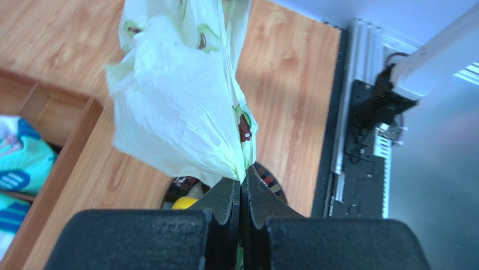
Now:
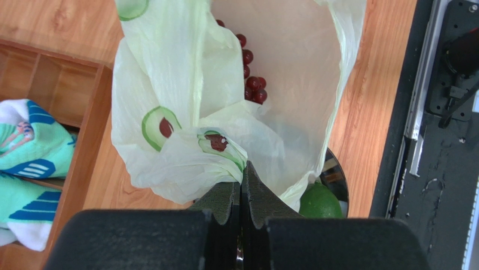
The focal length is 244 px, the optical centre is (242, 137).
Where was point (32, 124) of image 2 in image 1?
[21, 137]
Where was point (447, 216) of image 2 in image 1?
hidden
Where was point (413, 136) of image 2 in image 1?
[336, 171]
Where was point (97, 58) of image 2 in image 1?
[85, 92]
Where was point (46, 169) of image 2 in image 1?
[21, 181]
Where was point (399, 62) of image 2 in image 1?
[324, 117]
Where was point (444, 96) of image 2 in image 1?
[355, 143]
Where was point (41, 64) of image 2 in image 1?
[35, 91]
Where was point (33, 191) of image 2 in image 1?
[4, 201]
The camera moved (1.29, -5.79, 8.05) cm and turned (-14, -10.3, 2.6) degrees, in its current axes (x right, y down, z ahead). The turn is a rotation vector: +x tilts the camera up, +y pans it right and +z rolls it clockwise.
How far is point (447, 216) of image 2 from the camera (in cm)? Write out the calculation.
Same point in image 1: hidden, so can't triangulate
Depth by eye ≈ 37.7 cm
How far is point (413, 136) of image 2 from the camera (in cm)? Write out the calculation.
Same point in image 1: (336, 171)
Lens distortion: small
Corrected for the turn = (336, 171) rotated by (14, 10.3, -2.6) degrees = (391, 106)
Parallax in y = 106 - 136 = -30 px
Pixels from centre = 106 - 137 = -31 px
Depth = (focal length * move down - pixels from centre * move ahead) / parallax = (244 * (-5.79) - (-31) * 8.05) / (-30) = (-1412.76 - (-249.55)) / (-30) = -1163.21 / (-30) = 38.8 cm
